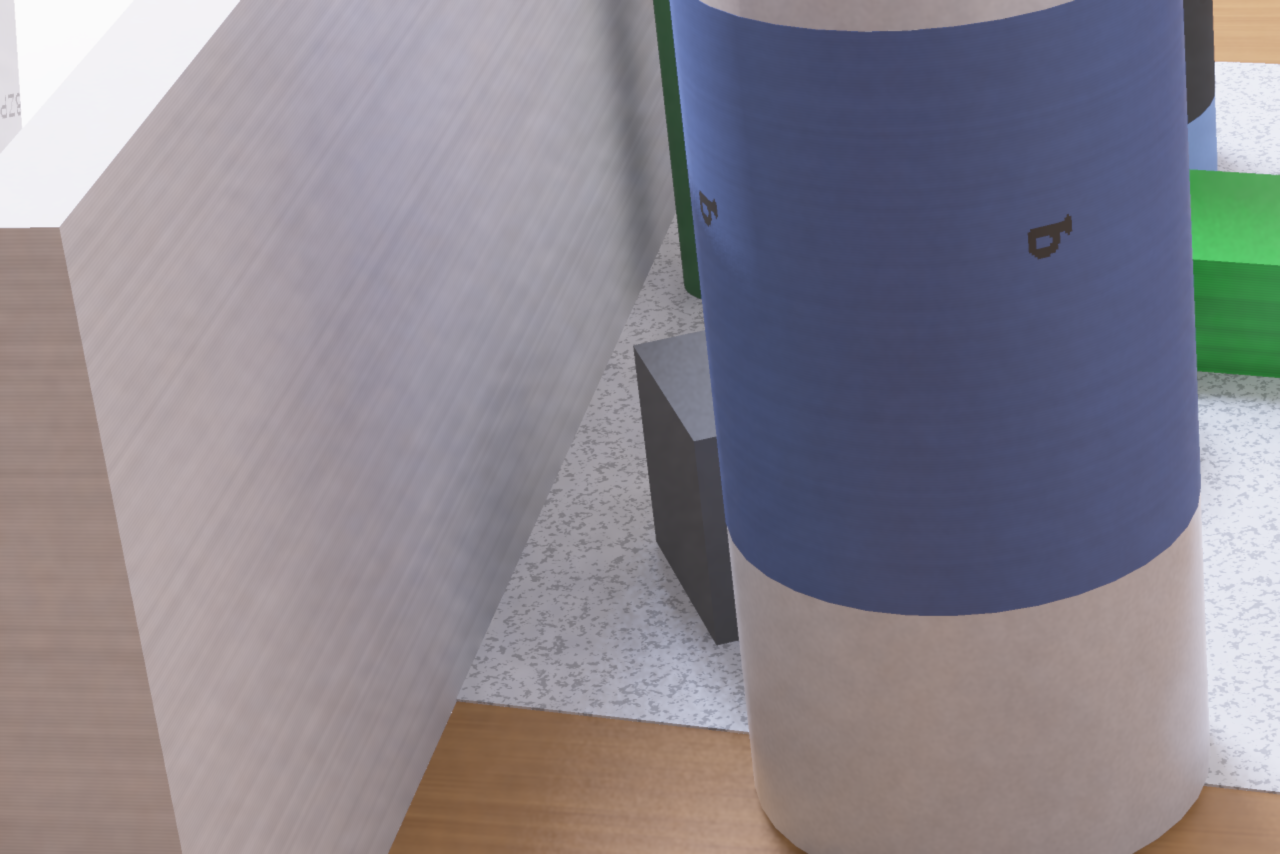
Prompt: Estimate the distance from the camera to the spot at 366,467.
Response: 18.1 inches

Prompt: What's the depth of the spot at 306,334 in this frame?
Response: 17.2 inches

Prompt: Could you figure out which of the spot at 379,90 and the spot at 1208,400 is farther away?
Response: the spot at 1208,400

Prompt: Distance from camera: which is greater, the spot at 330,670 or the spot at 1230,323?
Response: the spot at 1230,323

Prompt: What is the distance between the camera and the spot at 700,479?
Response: 19.5 inches

